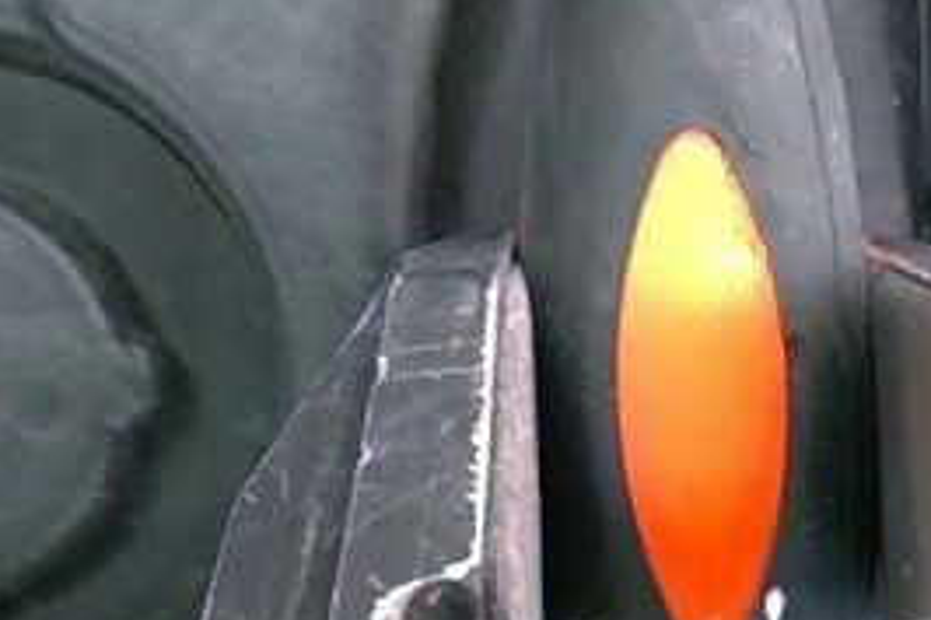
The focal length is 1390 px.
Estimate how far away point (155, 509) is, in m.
0.10
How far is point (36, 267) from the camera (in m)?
0.10
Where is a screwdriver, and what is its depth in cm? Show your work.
Pixel: (691, 190)
Edges: (541, 70), (831, 54)
Size in pixels = √((831 - 541)² + (70 - 54)²) = 290 px
Physical size ≈ 1.9 cm
Depth = focal length · physical size / size in pixels = 1390 · 1.9 / 290 = 9.1 cm
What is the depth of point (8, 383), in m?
0.09
